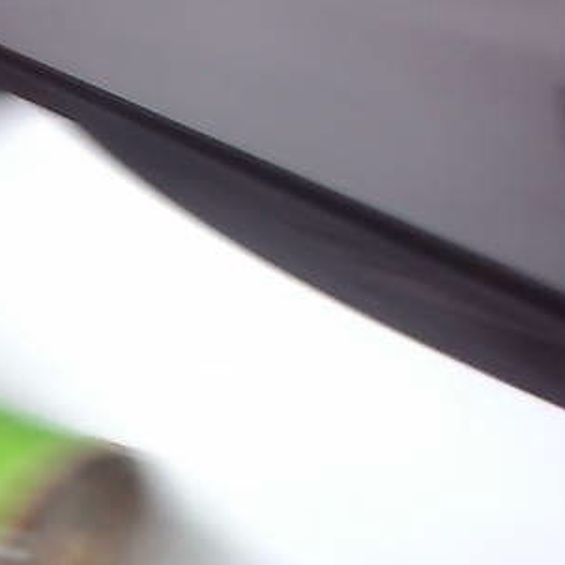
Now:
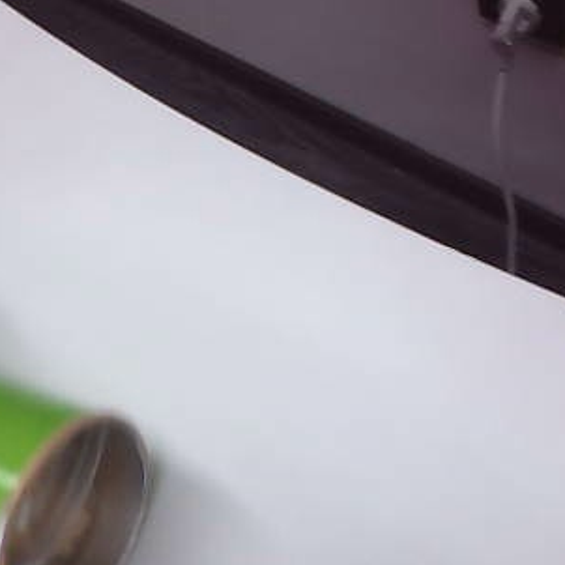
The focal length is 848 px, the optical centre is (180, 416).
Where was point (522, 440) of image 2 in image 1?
out of view
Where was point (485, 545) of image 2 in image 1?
out of view
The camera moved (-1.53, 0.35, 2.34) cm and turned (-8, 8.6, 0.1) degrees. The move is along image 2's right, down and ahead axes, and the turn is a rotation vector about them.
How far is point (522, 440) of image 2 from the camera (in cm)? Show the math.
In image 1: out of view, so can't triangulate
Estimated depth ≈ 25.7 cm
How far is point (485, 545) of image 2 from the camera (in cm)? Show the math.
In image 1: out of view, so can't triangulate
Estimated depth ≈ 25.1 cm
